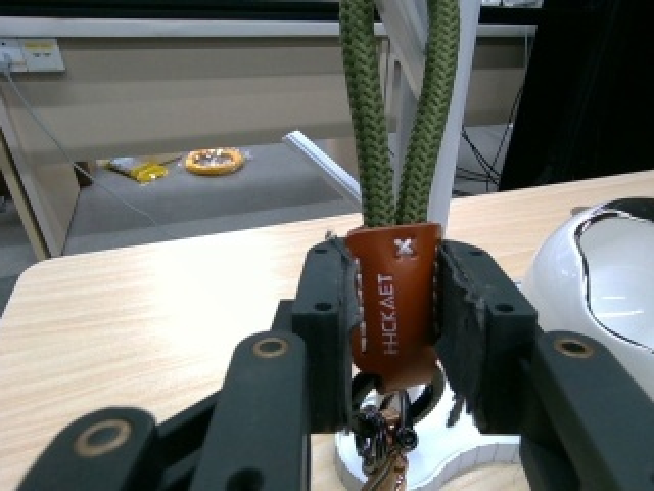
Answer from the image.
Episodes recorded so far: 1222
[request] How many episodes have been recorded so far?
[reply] 1222 episodes
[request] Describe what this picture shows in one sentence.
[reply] A black two-fingered gripper holds the brown tab of a green braided strap above a light wooden table, with a shiny white object to the right and a grey floor behind.
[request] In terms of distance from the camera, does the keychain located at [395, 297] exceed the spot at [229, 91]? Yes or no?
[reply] No
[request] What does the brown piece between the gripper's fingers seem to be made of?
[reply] It seems to be made of leather.
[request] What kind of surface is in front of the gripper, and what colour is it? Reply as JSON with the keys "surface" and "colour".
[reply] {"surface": "table", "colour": "light wood"}
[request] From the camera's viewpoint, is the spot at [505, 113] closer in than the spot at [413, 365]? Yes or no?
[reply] No
